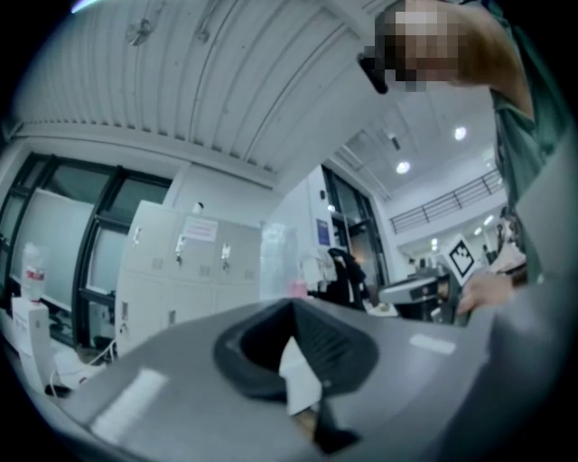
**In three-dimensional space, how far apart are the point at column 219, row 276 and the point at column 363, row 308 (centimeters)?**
approximately 190.4 cm

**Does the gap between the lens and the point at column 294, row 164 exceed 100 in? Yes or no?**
no

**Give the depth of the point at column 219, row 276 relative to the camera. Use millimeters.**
approximately 780 mm

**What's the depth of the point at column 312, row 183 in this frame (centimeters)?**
approximately 259.2 cm

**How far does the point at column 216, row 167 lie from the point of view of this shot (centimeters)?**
approximately 145.0 cm

